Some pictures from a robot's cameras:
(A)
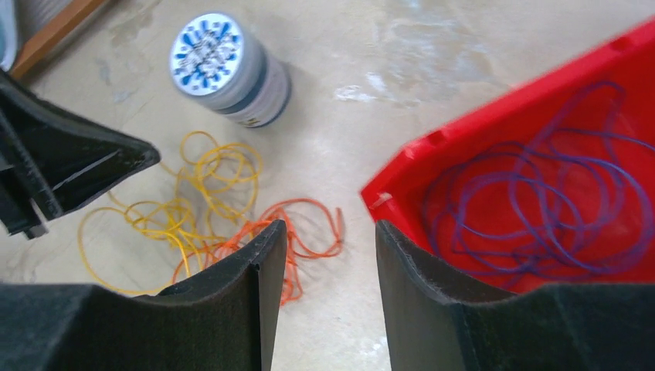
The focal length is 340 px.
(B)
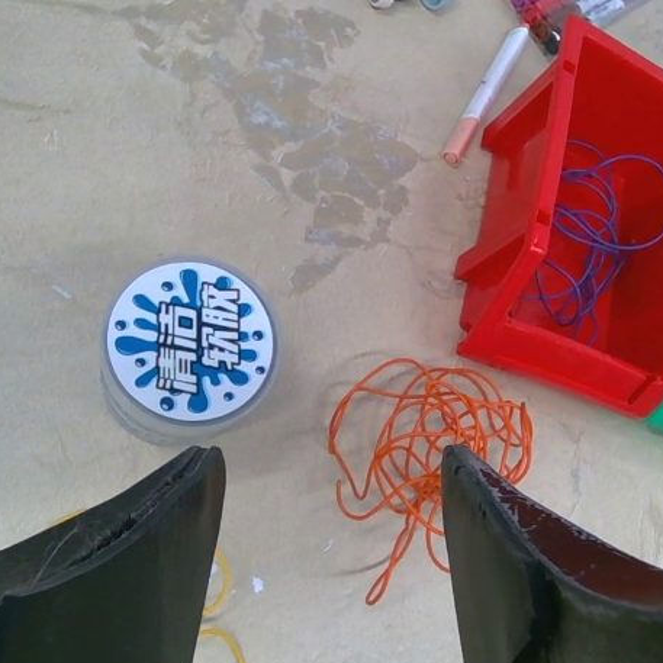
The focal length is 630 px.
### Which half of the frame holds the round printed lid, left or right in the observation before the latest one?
Left

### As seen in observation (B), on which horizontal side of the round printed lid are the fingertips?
Right

